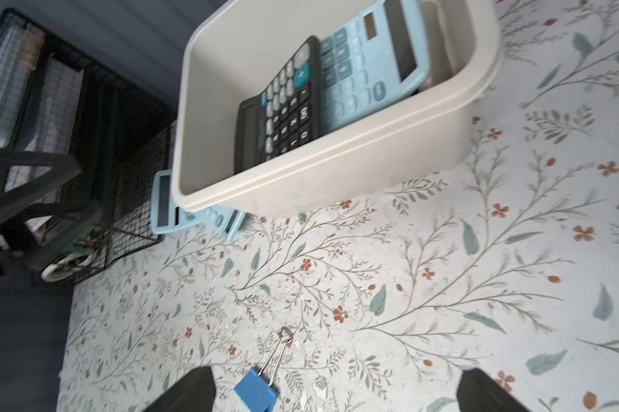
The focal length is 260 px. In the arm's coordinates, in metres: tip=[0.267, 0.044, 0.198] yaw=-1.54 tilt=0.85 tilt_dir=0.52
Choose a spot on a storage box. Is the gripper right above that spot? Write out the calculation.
Storage box: at (411, 140)
Spot straight below the gripper: (432, 334)
Gap right in the picture ≈ 0.015 m, after correcting for the viewing angle (in raw pixels, the point is left of the landing spot)
Gap up in the picture ≈ 0.135 m
Picture right, in the arm's axes = (cos(yaw), sin(yaw)) = (cos(-1.54), sin(-1.54)) = (0.031, -1.000)
Picture up, in the arm's axes = (-sin(yaw), cos(yaw)) = (1.000, 0.031)
Move = gap right × picture right + gap up × picture up = 0.015 × (0.031, -1.000) + 0.135 × (1.000, 0.031) = (0.135, -0.011) m
New position = tip + move = (0.267, 0.044) + (0.135, -0.011) = (0.402, 0.033) m
Length of the move = √(0.135² + (-0.011)²) = 0.135 m
Lined up (within 0.02 m)? 0.135 ≥ 0.02, so no
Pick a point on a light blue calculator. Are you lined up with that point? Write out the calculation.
Light blue calculator: at (374, 54)
Spot straight below the gripper: (432, 334)
Gap right in the picture ≈ -0.018 m
Gap up in the picture ≈ 0.243 m
Picture right, in the arm's axes = (cos(yaw), sin(yaw)) = (cos(-1.54), sin(-1.54)) = (0.031, -1.000)
Picture up, in the arm's axes = (-sin(yaw), cos(yaw)) = (1.000, 0.031)
Move = gap right × picture right + gap up × picture up = -0.018 × (0.031, -1.000) + 0.243 × (1.000, 0.031) = (0.242, 0.026) m
New position = tip + move = (0.267, 0.044) + (0.242, 0.026) = (0.509, 0.070) m
Length of the move = √(0.242² + 0.026²) = 0.243 m
Lined up (within 0.02 m)? 0.243 ≥ 0.02, so no
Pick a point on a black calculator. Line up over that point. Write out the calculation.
Black calculator: at (277, 116)
Spot straight below the gripper: (432, 334)
Gap right in the picture ≈ -0.128 m
Gap up in the picture ≈ 0.210 m
Picture right, in the arm's axes = (cos(yaw), sin(yaw)) = (cos(-1.54), sin(-1.54)) = (0.031, -1.000)
Picture up, in the arm's axes = (-sin(yaw), cos(yaw)) = (1.000, 0.031)
Move = gap right × picture right + gap up × picture up = -0.128 × (0.031, -1.000) + 0.210 × (1.000, 0.031) = (0.206, 0.135) m
New position = tip + move = (0.267, 0.044) + (0.206, 0.135) = (0.473, 0.179) m
Length of the move = √(0.206² + 0.135²) = 0.246 m
Lined up already (within 0.02 m)? 0.246 ≥ 0.02, so no
